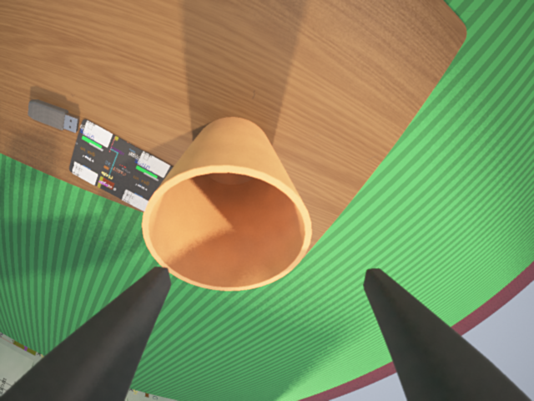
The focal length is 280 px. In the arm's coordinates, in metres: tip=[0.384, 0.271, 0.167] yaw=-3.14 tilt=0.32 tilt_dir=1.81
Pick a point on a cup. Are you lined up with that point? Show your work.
Cup: at (228, 211)
Where the gripper would land: (256, 154)
Error right in the image ~ -0.021 m
Error up in the image ~ -0.030 m
Image right, in the arm's axes = (cos(yaw), sin(yaw)) = (cos(-3.14), sin(-3.14)) = (-1.000, -0.002)
Image up, in the arm's axes = (-sin(yaw), cos(yaw)) = (0.002, -1.000)
Move = error right * image right + error up * image up = -0.021 * (-1.000, -0.002) + (-0.030) * (0.002, -1.000) = (0.021, 0.030) m
Goal = tip + move = (0.384, 0.271) + (0.021, 0.030) = (0.405, 0.301) m
Distance to move = sqrt(0.021**2 + 0.030**2) = 0.037 m
Lined up (within 0.02 m)? 0.037 >= 0.02, so no
